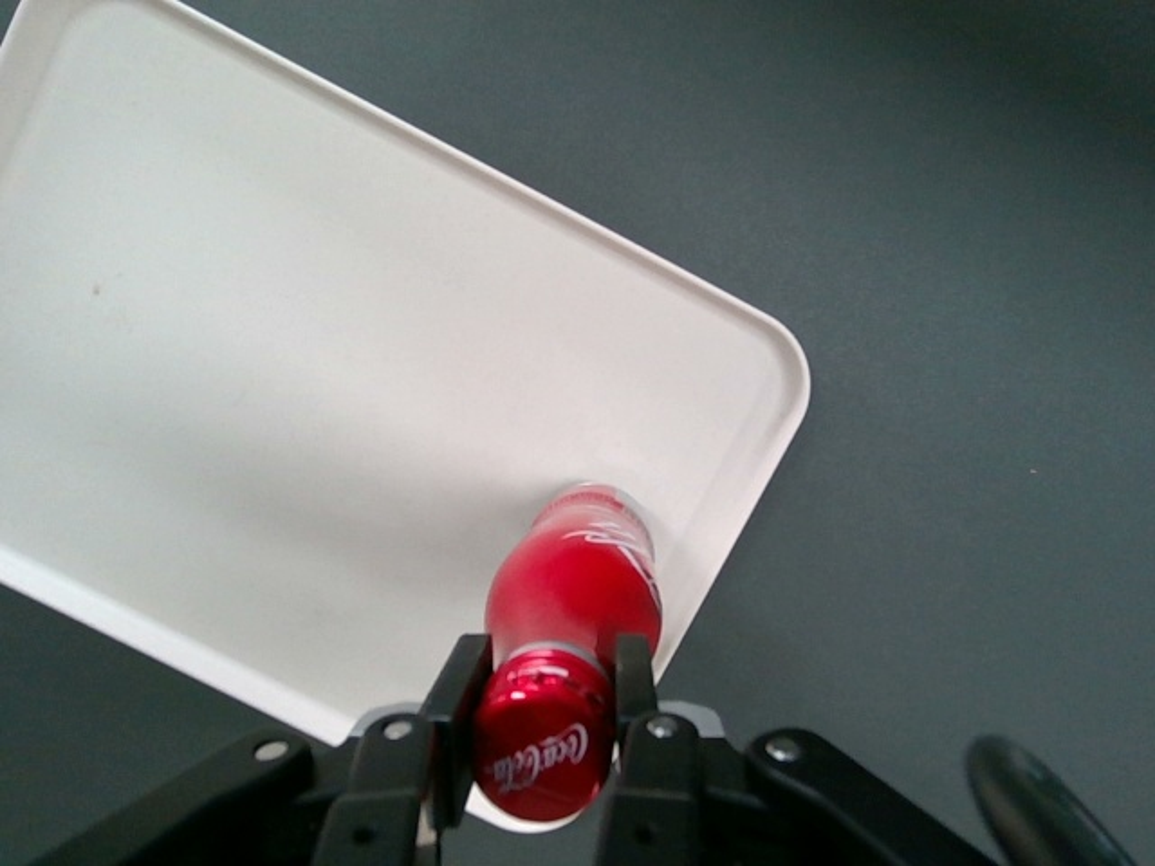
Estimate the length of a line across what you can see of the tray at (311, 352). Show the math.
True size ≈ 26.5 cm
Edges: (171, 665), (445, 147)
Size in the image = √((445 − 171)² + (665 − 147)²) = 586 px
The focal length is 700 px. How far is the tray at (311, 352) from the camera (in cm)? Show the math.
Distance = focal length × true size ÷ size in the image = 700 × 26.5 ÷ 586 = 31.7 cm
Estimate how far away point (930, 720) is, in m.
0.327
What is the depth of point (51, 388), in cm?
30.5
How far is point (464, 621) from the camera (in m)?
0.317
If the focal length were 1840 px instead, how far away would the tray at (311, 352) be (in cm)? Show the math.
Distance = focal length × true size ÷ size in the image = 1840 × 26.5 ÷ 586 = 83.2 cm
